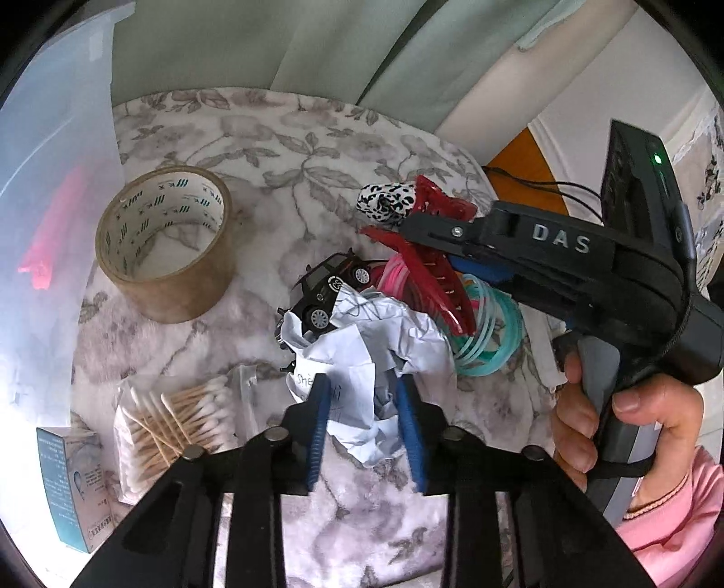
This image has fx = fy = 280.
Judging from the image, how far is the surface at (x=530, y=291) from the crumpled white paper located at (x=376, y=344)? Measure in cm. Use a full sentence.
The segment joining the surface at (x=530, y=291) and the crumpled white paper located at (x=376, y=344) has a length of 10.7 centimeters.
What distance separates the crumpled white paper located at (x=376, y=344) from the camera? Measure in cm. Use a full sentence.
The camera depth at the crumpled white paper located at (x=376, y=344) is 12.0 centimeters.
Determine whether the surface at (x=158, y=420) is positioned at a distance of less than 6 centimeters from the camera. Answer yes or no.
no
